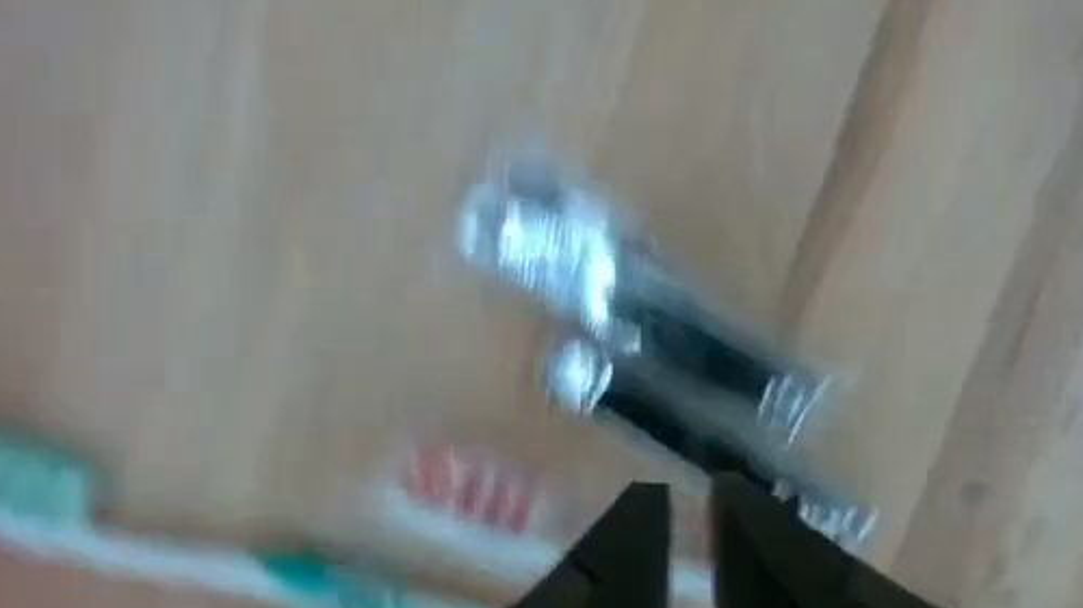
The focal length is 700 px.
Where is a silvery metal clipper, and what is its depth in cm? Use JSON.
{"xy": [551, 236], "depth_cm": 13.6}
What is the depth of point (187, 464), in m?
0.141
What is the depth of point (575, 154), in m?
0.137
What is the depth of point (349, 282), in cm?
13.8
